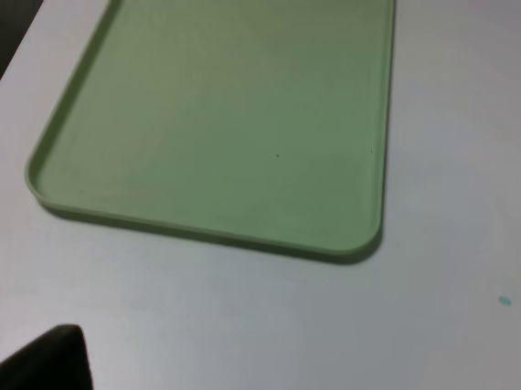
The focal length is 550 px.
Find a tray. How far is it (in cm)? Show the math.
Position in the image: (212, 119)
Opposite edges: (55, 110), (386, 129)
Apparent size = sqrt((386 - 55)**2 + (129 - 110)**2) = 332 px
True size ~ 27.1 cm
Depth = focal length * true size / apparent size = 550 * 27.1 / 332 = 44.9 cm
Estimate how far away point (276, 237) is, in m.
0.406
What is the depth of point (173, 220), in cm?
40.7
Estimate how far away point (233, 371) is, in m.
0.353
